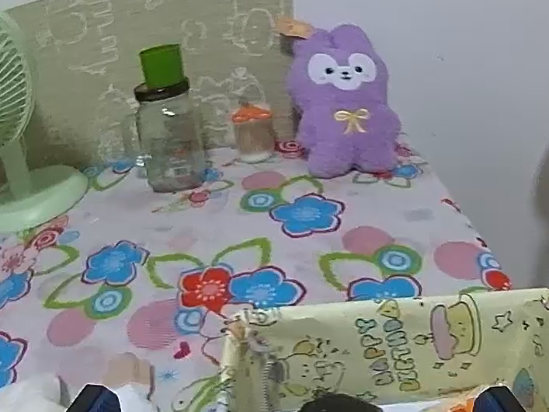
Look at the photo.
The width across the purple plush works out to 11.6 centimeters.
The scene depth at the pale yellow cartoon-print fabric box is 27.6 centimeters.
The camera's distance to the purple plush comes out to 58.6 centimeters.
